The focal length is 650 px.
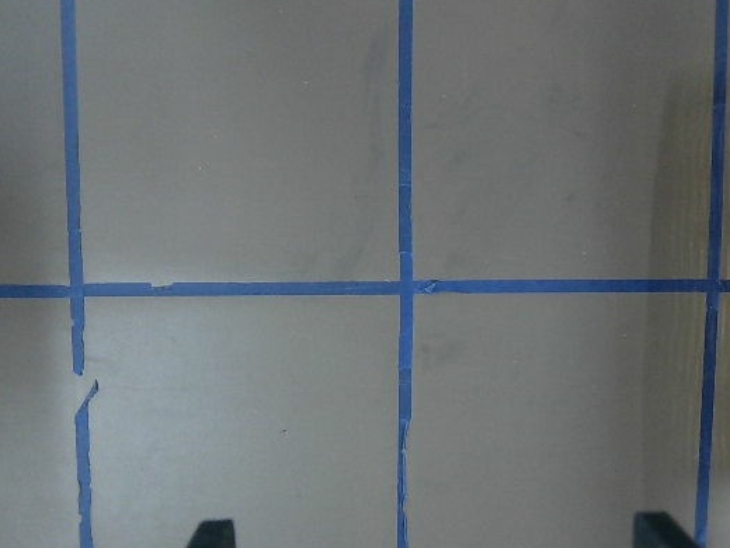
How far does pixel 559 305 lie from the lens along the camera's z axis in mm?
492

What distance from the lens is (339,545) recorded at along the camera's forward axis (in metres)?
0.499

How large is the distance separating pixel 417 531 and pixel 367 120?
31.6 cm

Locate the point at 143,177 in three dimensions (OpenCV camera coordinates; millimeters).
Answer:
(-161, -70, 481)

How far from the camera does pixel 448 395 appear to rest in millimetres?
494

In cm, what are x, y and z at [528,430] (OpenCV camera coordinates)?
(12.6, 12.1, 49.7)

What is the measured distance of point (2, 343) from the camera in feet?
1.596

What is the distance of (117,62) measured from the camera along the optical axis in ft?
1.563

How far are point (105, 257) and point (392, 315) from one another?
21.5 cm

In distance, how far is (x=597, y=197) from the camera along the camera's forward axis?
48.8cm

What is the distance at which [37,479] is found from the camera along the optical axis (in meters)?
0.492

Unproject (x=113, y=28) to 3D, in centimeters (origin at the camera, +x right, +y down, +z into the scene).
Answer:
(-18.0, -17.5, 47.5)

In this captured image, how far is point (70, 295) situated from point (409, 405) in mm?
264

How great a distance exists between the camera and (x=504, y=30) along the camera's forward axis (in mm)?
479

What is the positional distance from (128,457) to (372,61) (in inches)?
13.64

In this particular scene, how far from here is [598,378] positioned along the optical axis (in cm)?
49.5

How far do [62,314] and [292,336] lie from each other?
170mm

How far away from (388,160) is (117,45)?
210 mm
